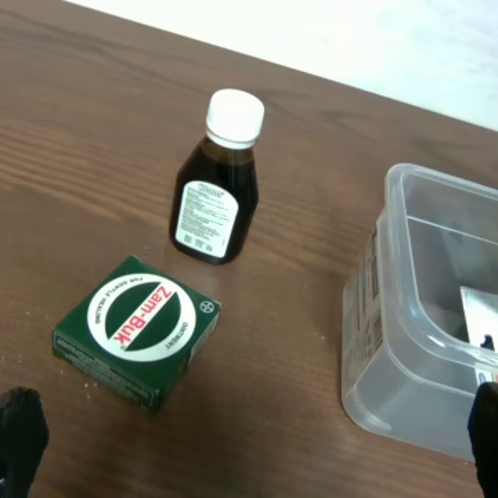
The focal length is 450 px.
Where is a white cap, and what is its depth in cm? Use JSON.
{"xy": [235, 115], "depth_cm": 24.1}
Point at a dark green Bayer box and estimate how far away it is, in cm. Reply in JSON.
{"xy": [130, 336], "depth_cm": 22.9}
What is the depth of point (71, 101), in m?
0.41
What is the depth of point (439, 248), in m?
0.27
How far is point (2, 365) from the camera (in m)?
0.23
